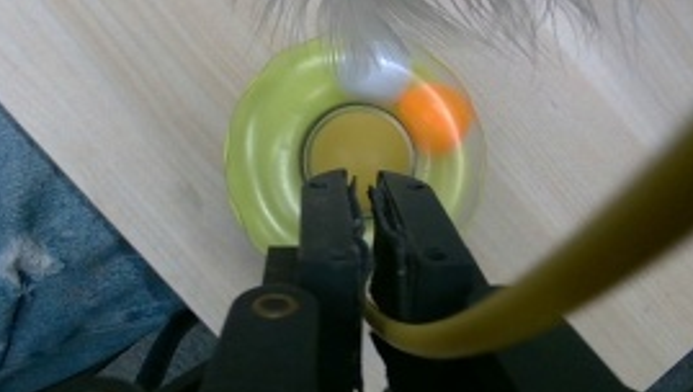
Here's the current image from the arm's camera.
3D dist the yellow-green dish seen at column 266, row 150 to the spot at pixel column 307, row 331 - 10.8 cm
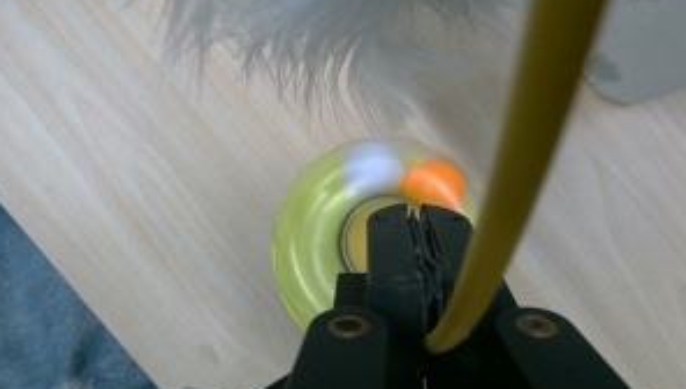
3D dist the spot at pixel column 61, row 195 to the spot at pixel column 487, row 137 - 22.3 cm
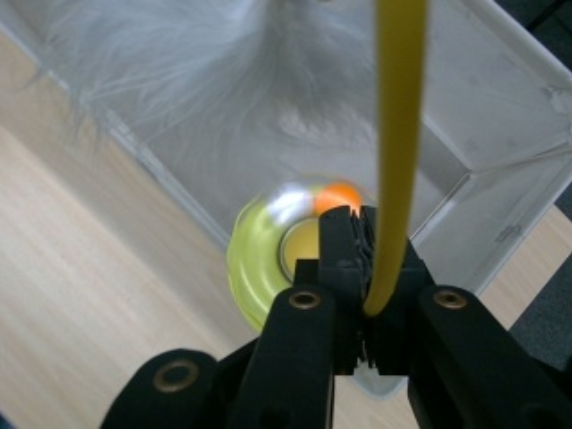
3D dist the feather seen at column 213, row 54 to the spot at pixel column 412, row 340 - 45.6 cm
